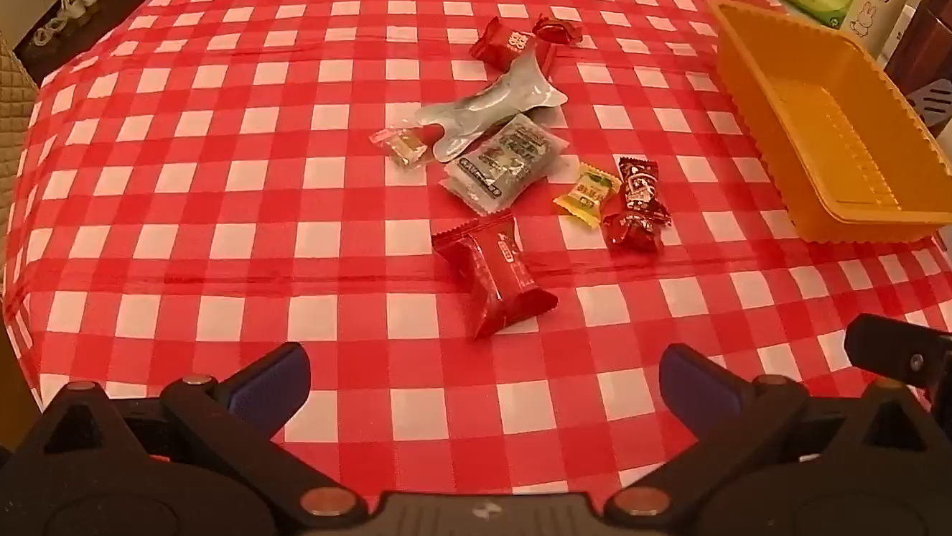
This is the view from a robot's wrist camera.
Operator: With the orange tray at pixel (787, 173) as the reference, is the grey-green pouch at pixel (504, 162) to its left or right in the image?
A. left B. right
Robot: A
Operator: To end up at the dark red candy at pixel (638, 203), should the orange tray at pixel (787, 173) be nudged left or right?
A. left B. right
Robot: A
Operator: Using the red packet as the anchor, which vertical direction in the image is the silver pouch at pixel (493, 108)? Pick up or down.
A. down B. up
Robot: B
Operator: To end up at the silver pouch at pixel (493, 108), should the orange tray at pixel (787, 173) be nudged left or right?
A. right B. left
Robot: B
Operator: Horizontal direction for moving the red packet to the orange tray at pixel (787, 173)? (left/right)
A. left B. right
Robot: B
Operator: Assess: is the grey-green pouch at pixel (504, 162) narrow enough for a finger spread of 0.018 m?
A. Yes B. No
Robot: B
Operator: Which direction on screen, down or up, brings the yellow candy at pixel (583, 195) to the silver pouch at pixel (493, 108)?
A. up B. down
Robot: A
